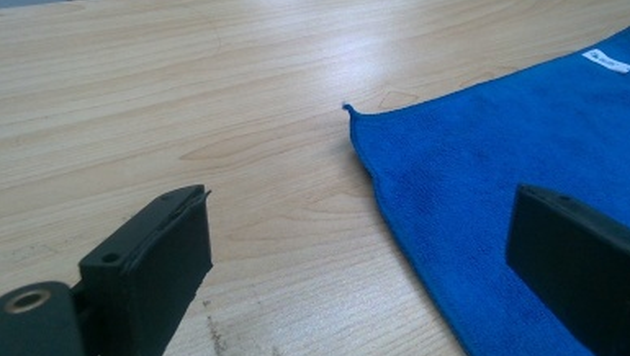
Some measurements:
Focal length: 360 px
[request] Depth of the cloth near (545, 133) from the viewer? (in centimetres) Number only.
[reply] 23.2
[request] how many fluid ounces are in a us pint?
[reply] 16 fluid ounces
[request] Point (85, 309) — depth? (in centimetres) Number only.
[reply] 6.2
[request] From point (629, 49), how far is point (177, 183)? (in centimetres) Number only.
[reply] 37.8
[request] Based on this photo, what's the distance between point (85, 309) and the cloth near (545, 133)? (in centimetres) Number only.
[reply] 26.3
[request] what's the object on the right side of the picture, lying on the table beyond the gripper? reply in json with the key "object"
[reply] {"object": "cloth"}
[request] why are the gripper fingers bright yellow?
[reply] they aren't yellow, the gripper fingers are black or very dark.
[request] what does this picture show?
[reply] a wrist camera view of two dark gripper fingers over a light wood-grain table with a blue cloth spread on it.
